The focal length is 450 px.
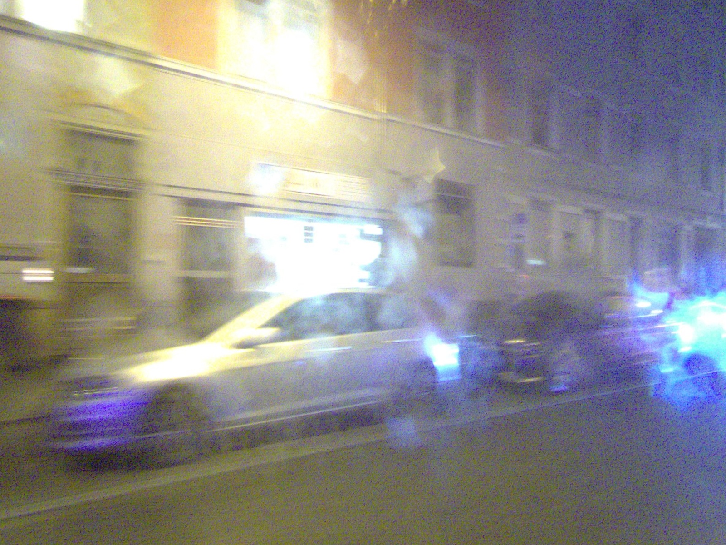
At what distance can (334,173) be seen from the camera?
9742 mm

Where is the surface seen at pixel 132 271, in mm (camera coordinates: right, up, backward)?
(-4063, 23, -7808)

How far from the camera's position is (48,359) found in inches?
263

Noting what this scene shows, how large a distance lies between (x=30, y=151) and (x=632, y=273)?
1808 cm

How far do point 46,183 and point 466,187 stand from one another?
9.16 metres

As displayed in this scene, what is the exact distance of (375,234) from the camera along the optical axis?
1111 centimetres

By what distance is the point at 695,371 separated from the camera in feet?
26.1

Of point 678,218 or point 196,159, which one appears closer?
point 196,159

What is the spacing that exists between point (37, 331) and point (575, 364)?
26.8 feet

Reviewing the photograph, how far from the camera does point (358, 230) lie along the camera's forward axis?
10953 mm

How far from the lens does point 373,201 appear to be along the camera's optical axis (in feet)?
33.6

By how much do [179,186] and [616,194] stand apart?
46.3ft

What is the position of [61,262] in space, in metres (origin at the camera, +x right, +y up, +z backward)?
(-4.99, 0.17, -7.29)

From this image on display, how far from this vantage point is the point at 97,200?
7.58 m

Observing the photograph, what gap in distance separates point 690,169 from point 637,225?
4.39m

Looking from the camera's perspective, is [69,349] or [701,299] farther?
[701,299]

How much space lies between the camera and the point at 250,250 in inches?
348

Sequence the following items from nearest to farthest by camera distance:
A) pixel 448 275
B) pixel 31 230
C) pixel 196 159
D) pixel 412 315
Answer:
pixel 412 315
pixel 31 230
pixel 196 159
pixel 448 275

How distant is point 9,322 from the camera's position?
6225mm

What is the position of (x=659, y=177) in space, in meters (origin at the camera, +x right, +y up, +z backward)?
(11.20, 3.45, -17.16)

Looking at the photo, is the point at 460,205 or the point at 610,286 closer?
the point at 460,205

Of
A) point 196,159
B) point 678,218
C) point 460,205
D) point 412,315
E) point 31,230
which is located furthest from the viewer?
point 678,218

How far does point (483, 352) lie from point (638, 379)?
2777 millimetres
